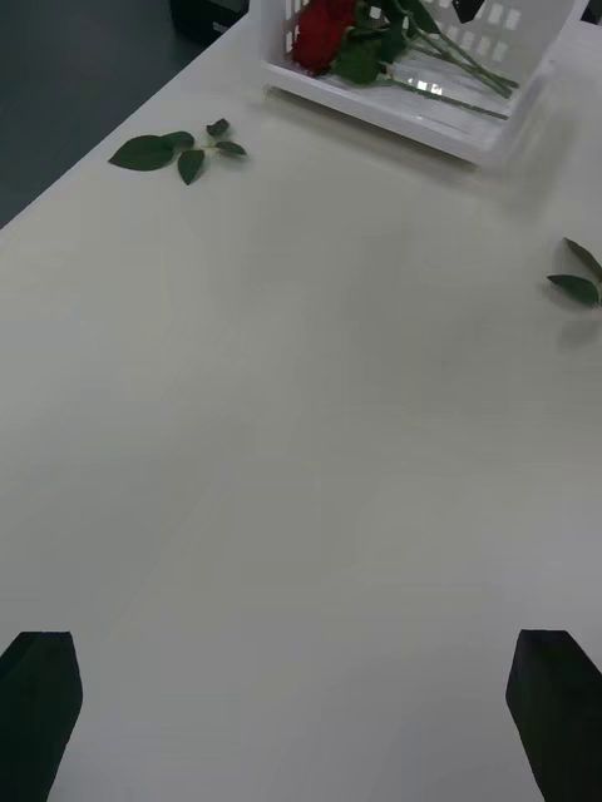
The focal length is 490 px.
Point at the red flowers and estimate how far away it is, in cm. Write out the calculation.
Location: (322, 31)
Edges: (298, 20), (341, 41)
Size in pixels = √((341 − 298)² + (41 − 20)²) = 48 px
Physical size ≈ 6.2 cm
Distance from the camera = focal length × physical size / size in pixels = 490 × 6.2 / 48 = 63.3 cm
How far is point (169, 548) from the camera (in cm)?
37.4
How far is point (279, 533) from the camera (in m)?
0.39
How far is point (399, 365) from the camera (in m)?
0.47
